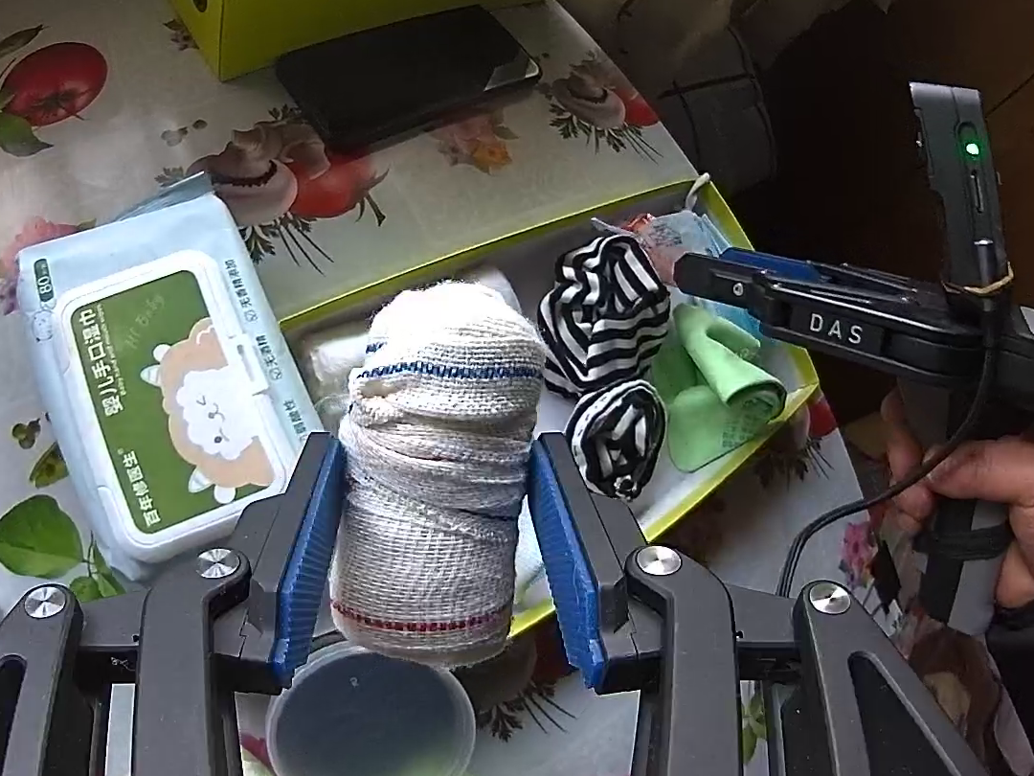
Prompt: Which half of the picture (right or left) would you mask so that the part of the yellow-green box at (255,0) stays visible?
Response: Right

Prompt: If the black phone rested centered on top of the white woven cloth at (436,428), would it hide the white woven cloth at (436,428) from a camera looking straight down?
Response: Yes

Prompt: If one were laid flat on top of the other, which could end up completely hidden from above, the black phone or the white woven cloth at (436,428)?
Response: The white woven cloth

